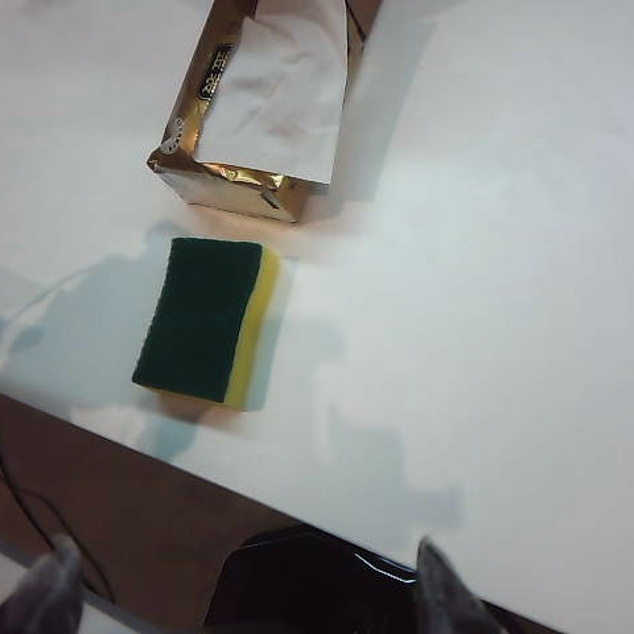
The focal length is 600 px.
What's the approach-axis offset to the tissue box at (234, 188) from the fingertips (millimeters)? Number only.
299
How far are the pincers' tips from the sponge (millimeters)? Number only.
286
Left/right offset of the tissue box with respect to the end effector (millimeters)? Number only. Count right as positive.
-43
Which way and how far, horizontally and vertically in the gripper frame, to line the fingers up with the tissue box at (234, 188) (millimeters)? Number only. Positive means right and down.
-43, 47
